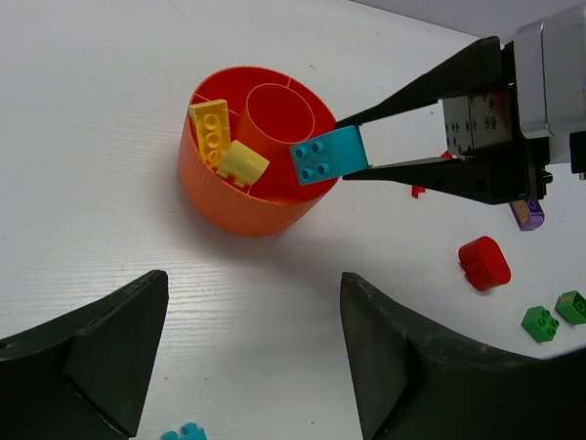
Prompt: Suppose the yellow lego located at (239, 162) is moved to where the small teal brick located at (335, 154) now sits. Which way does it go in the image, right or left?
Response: right

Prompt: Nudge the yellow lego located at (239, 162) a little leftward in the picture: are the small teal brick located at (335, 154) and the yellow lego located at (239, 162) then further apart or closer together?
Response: further apart

